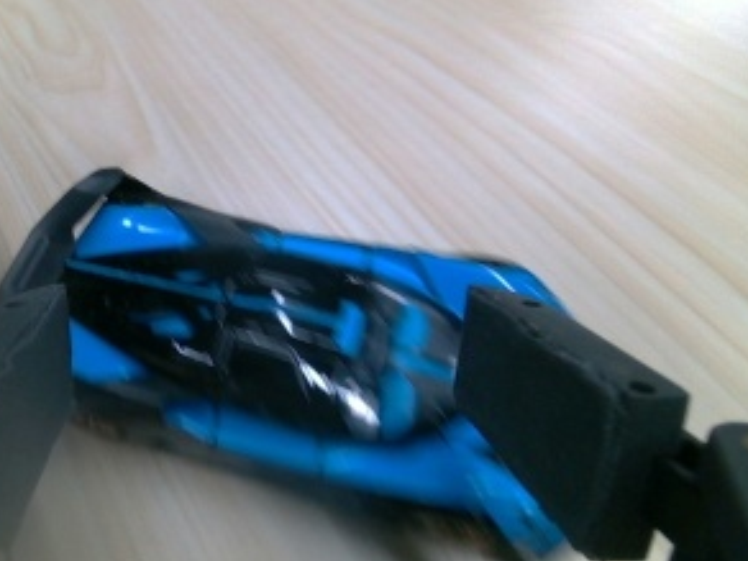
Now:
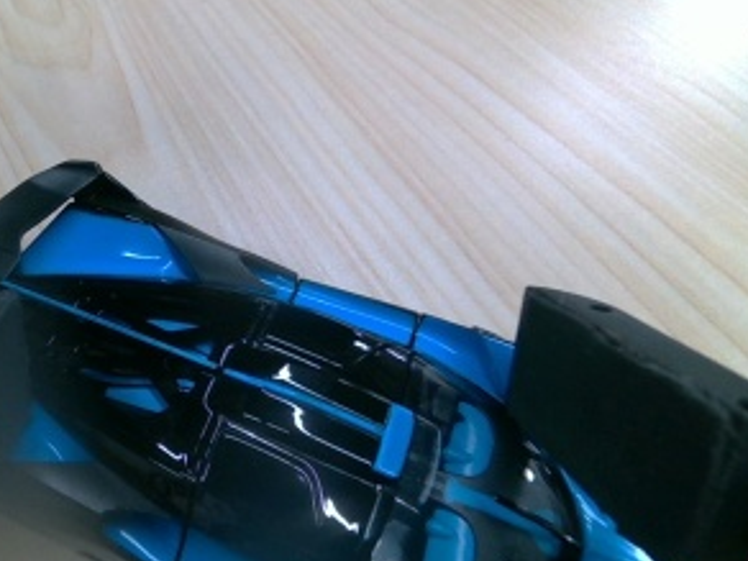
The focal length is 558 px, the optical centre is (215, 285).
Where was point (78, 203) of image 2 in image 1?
[110, 200]
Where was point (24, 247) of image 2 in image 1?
[77, 237]
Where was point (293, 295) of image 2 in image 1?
[278, 247]
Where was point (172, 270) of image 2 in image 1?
[186, 238]
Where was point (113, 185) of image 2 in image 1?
[134, 183]
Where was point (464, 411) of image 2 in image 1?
[407, 310]
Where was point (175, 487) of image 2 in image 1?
[207, 382]
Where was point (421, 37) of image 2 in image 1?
[376, 28]
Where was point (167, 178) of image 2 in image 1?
[177, 171]
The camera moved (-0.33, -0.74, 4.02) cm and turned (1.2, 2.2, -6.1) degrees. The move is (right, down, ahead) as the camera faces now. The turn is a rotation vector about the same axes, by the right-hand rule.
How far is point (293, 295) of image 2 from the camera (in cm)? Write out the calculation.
In image 1: (278, 247)
Lens distortion: small
Without the rotation = (278, 247) rotated by (-1.2, -2.2, 6.1) degrees = (259, 265)
Shift in x = 259 - 293 = -34 px
Pixels from centre = 259 - 215 = 44 px
Depth = (focal length * move right - pixels from centre * move ahead) / shift = (558 * (-0.33) - 44 * 4.02) / (-34) = (-184.14 - 176.88) / (-34) = -361.02 / (-34) = 10.6 cm
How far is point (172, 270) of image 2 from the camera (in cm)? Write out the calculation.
In image 1: (186, 238)
Lens distortion: small
Without the rotation = (186, 238) rotated by (-1.2, -2.2, 6.1) degrees = (169, 246)
Shift in y = 246 - 270 = -24 px
Pixels from centre = 246 - 285 = -39 px
Depth = (focal length * move down - pixels from centre * move ahead) / shift = (558 * (-0.74) - (-39) * 4.02) / (-24) = (-412.92 - (-156.78)) / (-24) = -256.14 / (-24) = 10.7 cm
